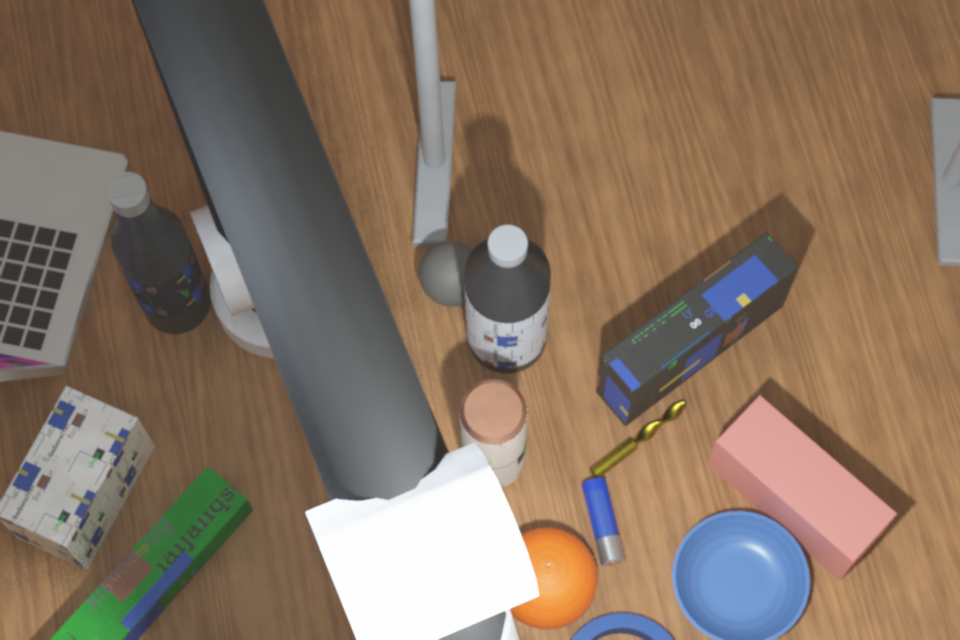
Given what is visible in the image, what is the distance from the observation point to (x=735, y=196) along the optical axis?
1.641 meters

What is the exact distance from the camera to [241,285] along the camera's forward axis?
1.463 metres

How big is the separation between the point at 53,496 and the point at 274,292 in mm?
539

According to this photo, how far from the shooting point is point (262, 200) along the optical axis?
3.312ft

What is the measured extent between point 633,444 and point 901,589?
0.814 ft

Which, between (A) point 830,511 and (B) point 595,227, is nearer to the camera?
(A) point 830,511

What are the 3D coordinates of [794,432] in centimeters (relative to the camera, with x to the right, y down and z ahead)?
(25.4, 9.1, 149.2)

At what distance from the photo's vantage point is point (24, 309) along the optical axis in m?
1.596

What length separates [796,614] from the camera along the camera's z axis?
148.3cm

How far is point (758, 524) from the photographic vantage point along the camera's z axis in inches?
59.67

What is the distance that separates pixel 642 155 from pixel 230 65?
69.0cm

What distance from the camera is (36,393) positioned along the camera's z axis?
5.192 feet

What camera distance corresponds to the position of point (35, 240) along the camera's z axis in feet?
5.313

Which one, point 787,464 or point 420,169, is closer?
point 787,464

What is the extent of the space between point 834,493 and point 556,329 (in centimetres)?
28.1

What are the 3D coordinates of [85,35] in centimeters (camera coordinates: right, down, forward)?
(-36.4, -26.3, 170.7)
